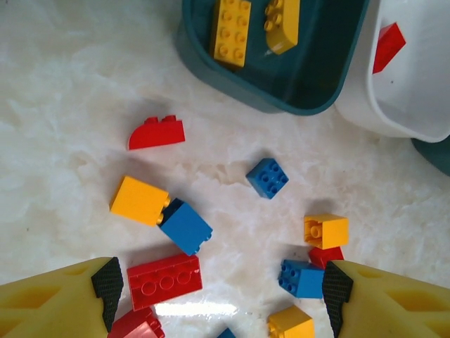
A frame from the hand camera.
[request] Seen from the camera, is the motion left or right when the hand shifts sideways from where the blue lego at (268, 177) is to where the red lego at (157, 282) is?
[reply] left
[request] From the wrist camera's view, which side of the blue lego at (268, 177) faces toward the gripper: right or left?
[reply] left
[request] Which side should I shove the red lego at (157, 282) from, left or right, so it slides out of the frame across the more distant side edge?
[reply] left
